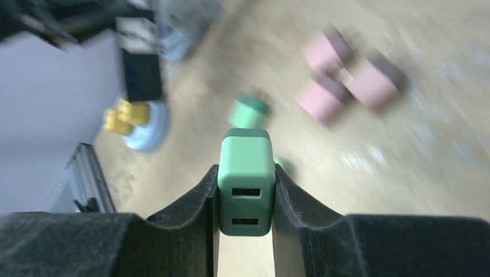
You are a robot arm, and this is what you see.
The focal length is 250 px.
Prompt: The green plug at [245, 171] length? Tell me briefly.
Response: Roughly 56 millimeters at its longest.

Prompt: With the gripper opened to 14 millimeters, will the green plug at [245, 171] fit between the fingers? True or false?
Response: false

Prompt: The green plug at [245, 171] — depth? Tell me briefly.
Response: Looks like 109 millimeters.

